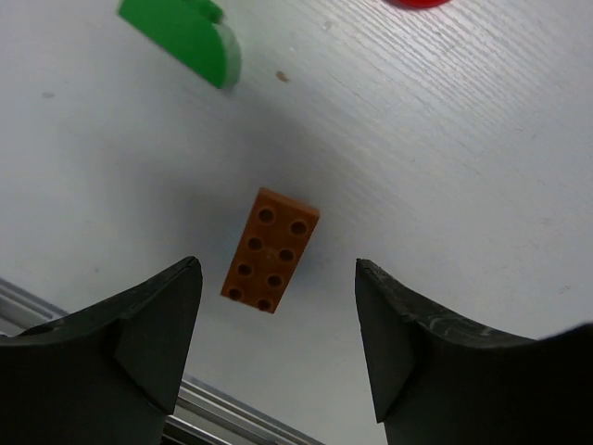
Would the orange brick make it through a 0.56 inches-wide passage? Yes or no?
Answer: No.
